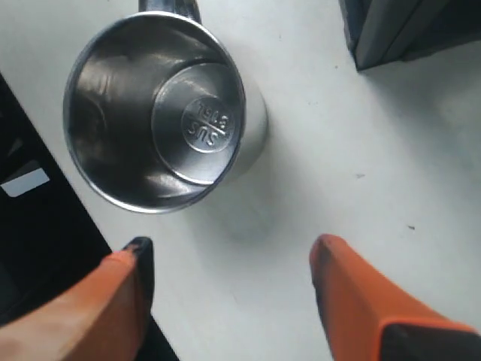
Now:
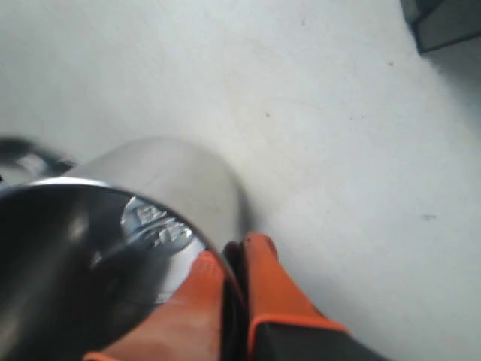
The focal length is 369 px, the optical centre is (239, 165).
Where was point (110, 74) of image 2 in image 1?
hidden
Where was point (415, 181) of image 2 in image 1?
[350, 148]
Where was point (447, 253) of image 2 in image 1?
[371, 200]
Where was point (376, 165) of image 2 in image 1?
[324, 137]
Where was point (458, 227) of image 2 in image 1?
[378, 181]
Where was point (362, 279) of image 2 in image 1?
[313, 220]
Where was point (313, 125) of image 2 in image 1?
[283, 108]
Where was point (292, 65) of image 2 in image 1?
[271, 67]
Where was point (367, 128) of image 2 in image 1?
[319, 111]
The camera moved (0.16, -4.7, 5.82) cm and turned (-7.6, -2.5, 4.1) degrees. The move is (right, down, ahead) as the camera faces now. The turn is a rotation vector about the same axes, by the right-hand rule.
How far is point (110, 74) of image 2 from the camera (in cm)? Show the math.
Same point in image 1: hidden, so can't triangulate
Estimated depth ~ 16.6 cm
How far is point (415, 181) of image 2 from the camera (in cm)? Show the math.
Same point in image 1: (350, 148)
Lens distortion: small
With the camera's turn undone = (350, 148) rotated by (7.6, 2.5, -4.1) degrees = (366, 89)
Shift in y = 89 - 181 = -92 px
Pixels from centre = 89 - 165 = -76 px
Depth = (focal length * move down - pixels from centre * move ahead) / shift = (369 * (-4.7) - (-76) * 5.82) / (-92) = (-1734.3 - (-442.32)) / (-92) = -1291.98 / (-92) = 14.0 cm
